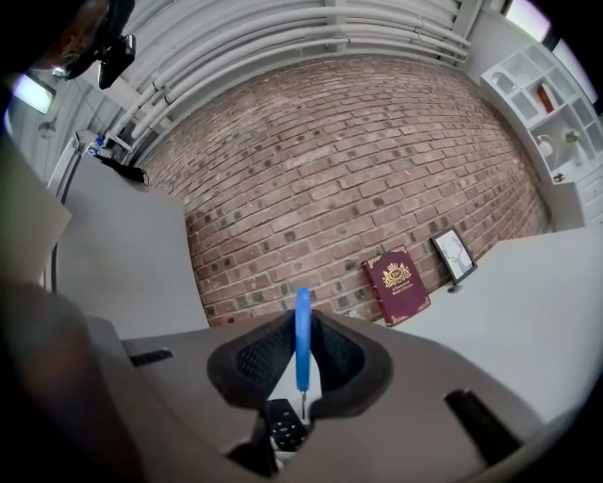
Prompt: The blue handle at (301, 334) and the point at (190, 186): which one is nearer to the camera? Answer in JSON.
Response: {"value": "blue handle at (301, 334)"}

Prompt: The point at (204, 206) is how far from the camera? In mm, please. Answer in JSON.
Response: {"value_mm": 628}

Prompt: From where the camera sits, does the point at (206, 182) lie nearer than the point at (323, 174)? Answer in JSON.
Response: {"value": false}

